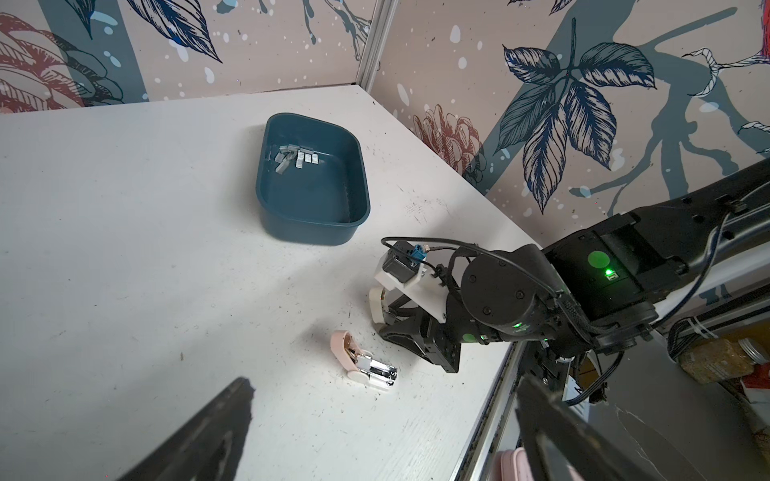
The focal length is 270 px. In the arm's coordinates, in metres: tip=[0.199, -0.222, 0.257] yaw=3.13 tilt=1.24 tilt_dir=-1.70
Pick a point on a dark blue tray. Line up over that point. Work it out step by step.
Dark blue tray: at (317, 199)
Going straight down, the gripper lands at: (293, 467)
Offset right in the image ≈ -0.034 m, ignoring height (the point only appears right of the landing spot because of the viewpoint)
Offset up in the image ≈ 0.344 m
Image right, in the arm's axes = (cos(yaw), sin(yaw)) = (cos(3.13), sin(3.13)) = (-1.000, 0.012)
Image up, in the arm's axes = (-sin(yaw), cos(yaw)) = (-0.012, -1.000)
Move = offset right × image right + offset up × image up = -0.034 × (-1.000, 0.012) + 0.344 × (-0.012, -1.000) = (0.030, -0.344) m
Target = tip + move = (0.199, -0.222) + (0.030, -0.344) = (0.229, -0.566) m
Length of the move = √(0.030² + (-0.344)²) = 0.345 m
Lined up already (within 0.02 m)? 0.345 ≥ 0.02, so no
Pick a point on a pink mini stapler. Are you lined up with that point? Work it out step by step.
Pink mini stapler: at (362, 364)
Going straight down, the gripper lands at: (293, 467)
Offset right in the image ≈ 0.058 m
Offset up in the image ≈ 0.090 m
Image right, in the arm's axes = (cos(yaw), sin(yaw)) = (cos(3.13), sin(3.13)) = (-1.000, 0.012)
Image up, in the arm's axes = (-sin(yaw), cos(yaw)) = (-0.012, -1.000)
Move = offset right × image right + offset up × image up = 0.058 × (-1.000, 0.012) + 0.090 × (-0.012, -1.000) = (-0.059, -0.089) m
Target = tip + move = (0.199, -0.222) + (-0.059, -0.089) = (0.140, -0.311) m
Length of the move = √((-0.059)² + (-0.089)²) = 0.107 m
Lined up (within 0.02 m)? 0.107 ≥ 0.02, so no
